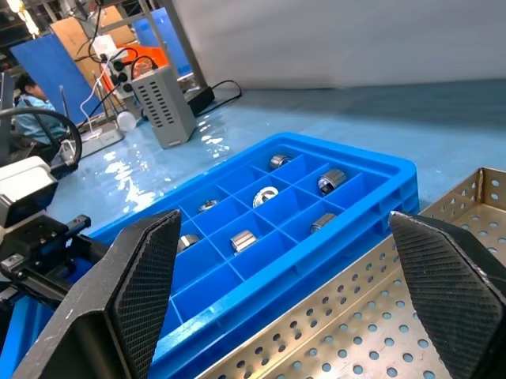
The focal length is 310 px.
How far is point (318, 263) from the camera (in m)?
0.24
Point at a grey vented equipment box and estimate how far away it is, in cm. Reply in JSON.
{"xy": [164, 102], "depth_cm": 72.4}
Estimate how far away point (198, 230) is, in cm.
34.1
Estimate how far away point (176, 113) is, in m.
0.74
